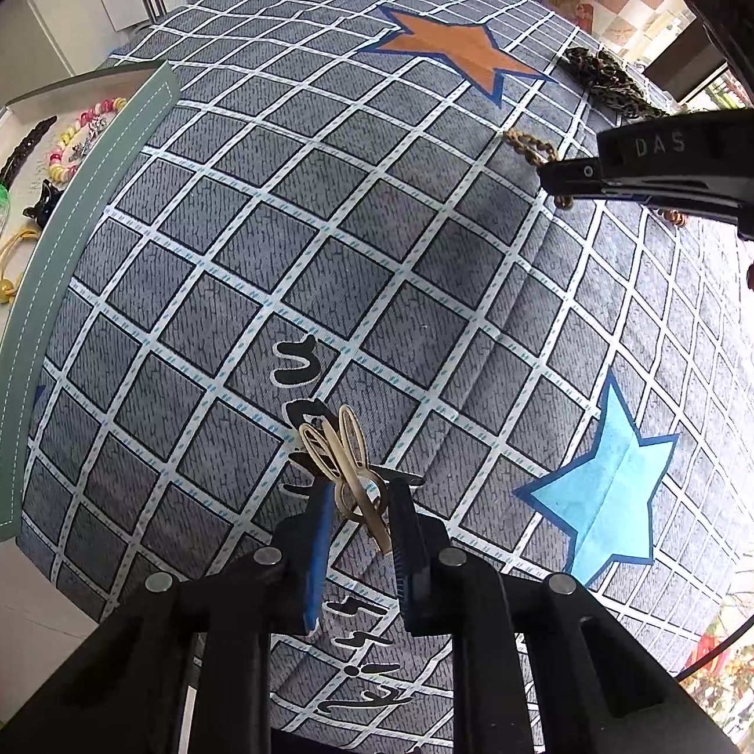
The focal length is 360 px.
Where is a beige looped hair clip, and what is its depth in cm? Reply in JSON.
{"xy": [340, 456], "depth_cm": 14.7}
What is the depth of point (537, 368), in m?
0.160
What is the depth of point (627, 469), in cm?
16.3
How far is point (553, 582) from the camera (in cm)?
6.5
